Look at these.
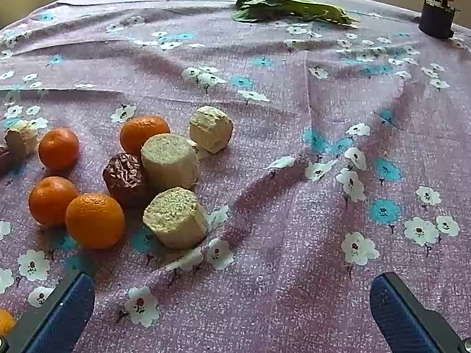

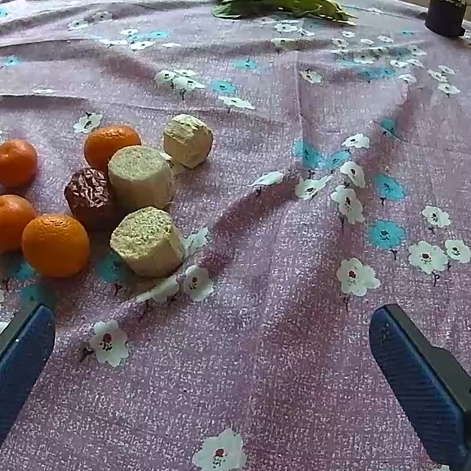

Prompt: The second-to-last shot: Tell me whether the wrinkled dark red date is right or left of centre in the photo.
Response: left

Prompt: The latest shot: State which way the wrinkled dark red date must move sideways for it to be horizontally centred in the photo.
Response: right

